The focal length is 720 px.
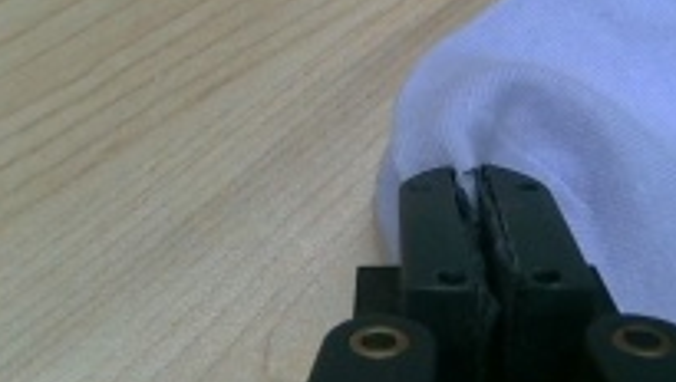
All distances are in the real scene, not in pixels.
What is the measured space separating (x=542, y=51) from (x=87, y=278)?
10.1 centimetres

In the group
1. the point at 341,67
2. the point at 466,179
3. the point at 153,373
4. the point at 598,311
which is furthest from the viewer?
the point at 341,67

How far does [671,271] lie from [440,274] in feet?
0.187

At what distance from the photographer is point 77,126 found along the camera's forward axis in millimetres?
153

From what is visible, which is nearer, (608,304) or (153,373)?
(608,304)

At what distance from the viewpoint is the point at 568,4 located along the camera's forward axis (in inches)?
6.04

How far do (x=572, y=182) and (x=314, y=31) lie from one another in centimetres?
7.1

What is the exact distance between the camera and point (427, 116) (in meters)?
0.125

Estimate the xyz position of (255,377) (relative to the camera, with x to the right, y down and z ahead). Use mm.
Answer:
(-15, 35, 137)

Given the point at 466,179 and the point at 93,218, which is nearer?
the point at 466,179

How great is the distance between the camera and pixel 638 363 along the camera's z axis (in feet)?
0.218

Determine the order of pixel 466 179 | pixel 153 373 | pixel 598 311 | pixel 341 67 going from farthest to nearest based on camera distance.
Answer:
pixel 341 67
pixel 153 373
pixel 466 179
pixel 598 311

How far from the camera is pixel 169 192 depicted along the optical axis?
0.149 m

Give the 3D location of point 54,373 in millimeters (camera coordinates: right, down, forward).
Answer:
(-52, 34, 136)

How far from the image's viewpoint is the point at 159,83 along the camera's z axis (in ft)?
0.514

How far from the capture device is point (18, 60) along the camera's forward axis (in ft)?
0.517

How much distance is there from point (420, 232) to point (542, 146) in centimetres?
4.1

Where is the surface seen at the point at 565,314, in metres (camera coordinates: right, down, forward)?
(0.025, 0.013, 0.075)

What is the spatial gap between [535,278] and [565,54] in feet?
0.263

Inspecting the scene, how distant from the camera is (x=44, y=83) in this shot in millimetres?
156

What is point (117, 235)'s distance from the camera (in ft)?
0.477

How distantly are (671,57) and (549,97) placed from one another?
48 millimetres
